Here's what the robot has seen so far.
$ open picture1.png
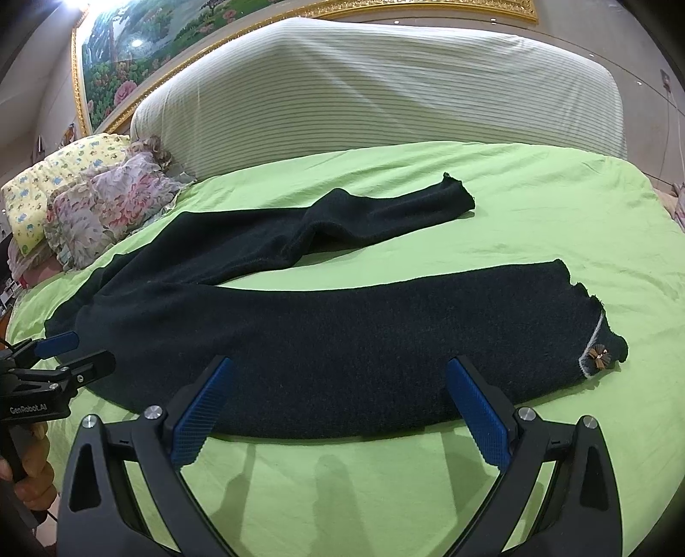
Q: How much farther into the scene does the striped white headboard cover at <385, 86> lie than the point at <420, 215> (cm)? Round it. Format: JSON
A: {"answer_cm": 13}
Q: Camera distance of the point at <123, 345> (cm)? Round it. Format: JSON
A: {"answer_cm": 21}
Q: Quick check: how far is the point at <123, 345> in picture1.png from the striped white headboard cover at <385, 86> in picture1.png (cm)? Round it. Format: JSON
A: {"answer_cm": 57}
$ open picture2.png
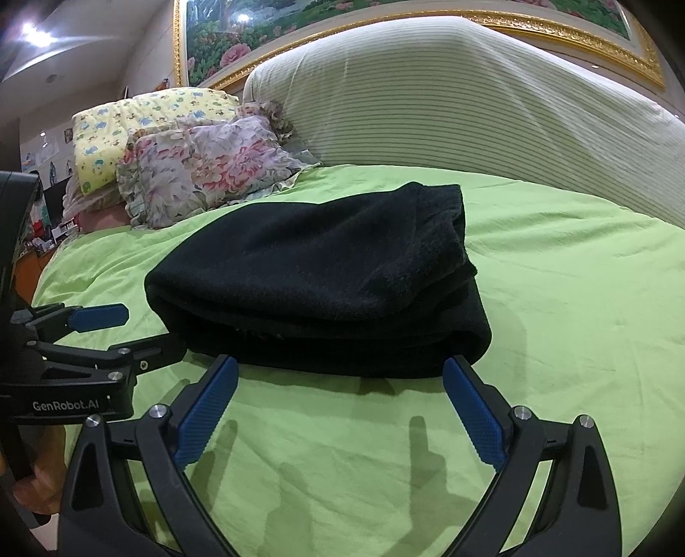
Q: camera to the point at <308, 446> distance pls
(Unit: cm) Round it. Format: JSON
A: {"answer_cm": 12}
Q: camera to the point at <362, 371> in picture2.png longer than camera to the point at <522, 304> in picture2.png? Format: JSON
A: {"answer": false}
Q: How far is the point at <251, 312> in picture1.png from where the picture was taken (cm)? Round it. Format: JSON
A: {"answer_cm": 20}
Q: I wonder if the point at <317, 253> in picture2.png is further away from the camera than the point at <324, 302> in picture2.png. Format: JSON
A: {"answer": true}
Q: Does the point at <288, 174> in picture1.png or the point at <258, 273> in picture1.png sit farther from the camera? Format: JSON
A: {"answer": "point at <288, 174> in picture1.png"}
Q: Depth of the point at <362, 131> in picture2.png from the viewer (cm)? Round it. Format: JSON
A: {"answer_cm": 47}
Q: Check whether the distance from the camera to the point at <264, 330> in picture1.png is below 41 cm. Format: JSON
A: {"answer": true}
